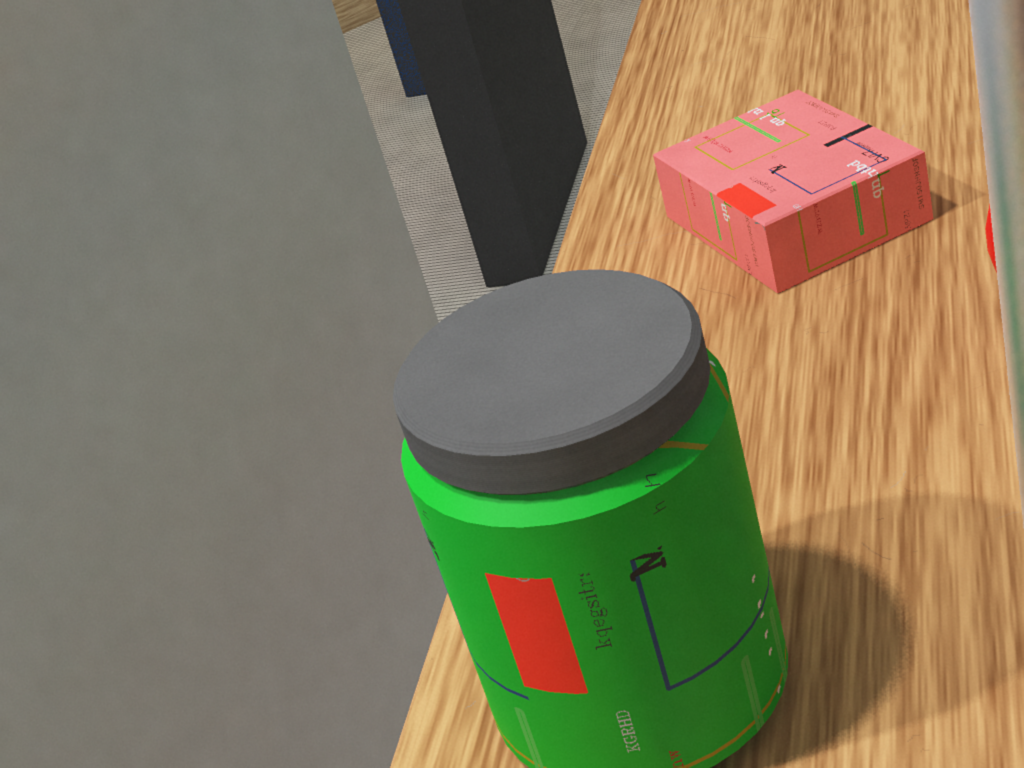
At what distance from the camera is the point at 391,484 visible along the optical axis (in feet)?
4.088

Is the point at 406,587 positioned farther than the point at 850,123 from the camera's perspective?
Yes

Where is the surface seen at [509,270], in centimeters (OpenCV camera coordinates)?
(-0.4, -18.1, 253.2)

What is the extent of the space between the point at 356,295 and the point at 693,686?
853 millimetres

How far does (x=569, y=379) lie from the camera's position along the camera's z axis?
1.205ft

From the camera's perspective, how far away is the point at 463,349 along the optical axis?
39.0 cm

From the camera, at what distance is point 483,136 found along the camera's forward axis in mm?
2400

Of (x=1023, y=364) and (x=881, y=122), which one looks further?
(x=881, y=122)

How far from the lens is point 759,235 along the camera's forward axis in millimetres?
583

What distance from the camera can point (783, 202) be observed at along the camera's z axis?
0.584m

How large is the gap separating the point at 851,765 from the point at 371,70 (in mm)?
3218

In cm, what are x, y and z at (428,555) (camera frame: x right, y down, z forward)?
(-6.9, 14.1, 130.7)

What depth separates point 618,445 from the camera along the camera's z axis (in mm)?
353

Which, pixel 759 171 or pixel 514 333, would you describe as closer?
pixel 514 333

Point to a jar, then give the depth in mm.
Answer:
[594,522], 358 mm

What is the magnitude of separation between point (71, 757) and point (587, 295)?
521 millimetres

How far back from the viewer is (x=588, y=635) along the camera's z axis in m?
0.376

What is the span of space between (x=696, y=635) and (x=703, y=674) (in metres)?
0.013
